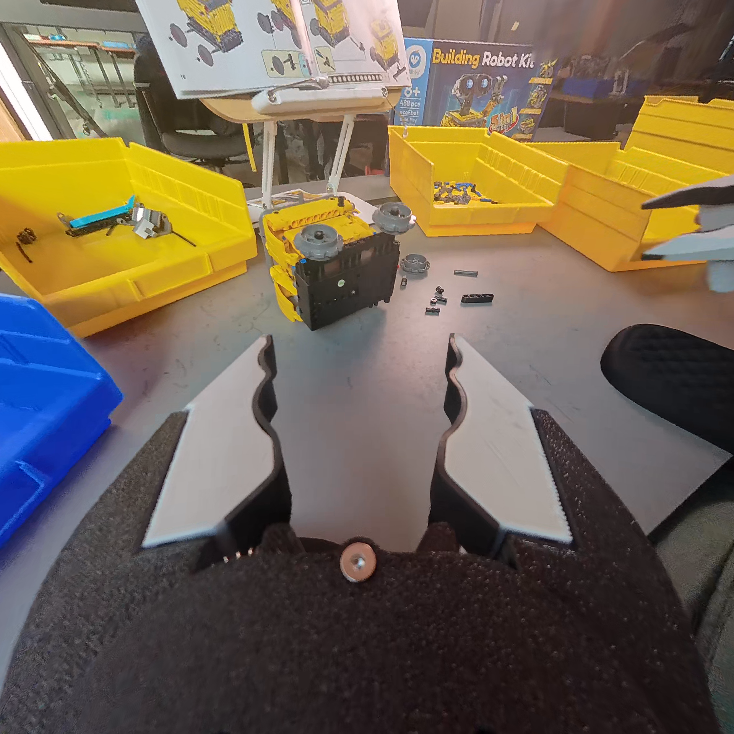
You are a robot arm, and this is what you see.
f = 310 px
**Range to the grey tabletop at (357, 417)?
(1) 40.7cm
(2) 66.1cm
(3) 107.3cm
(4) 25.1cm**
(4) 25.1cm

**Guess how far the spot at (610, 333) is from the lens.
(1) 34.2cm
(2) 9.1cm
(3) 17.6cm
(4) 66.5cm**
(1) 34.2cm

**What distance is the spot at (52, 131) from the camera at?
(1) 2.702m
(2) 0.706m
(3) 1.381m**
(3) 1.381m

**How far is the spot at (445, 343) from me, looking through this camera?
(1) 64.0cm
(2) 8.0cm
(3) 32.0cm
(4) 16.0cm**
(3) 32.0cm

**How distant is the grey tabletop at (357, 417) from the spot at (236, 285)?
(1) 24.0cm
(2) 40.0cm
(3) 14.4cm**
(1) 24.0cm

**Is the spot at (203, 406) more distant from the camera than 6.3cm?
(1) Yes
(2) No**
(1) Yes

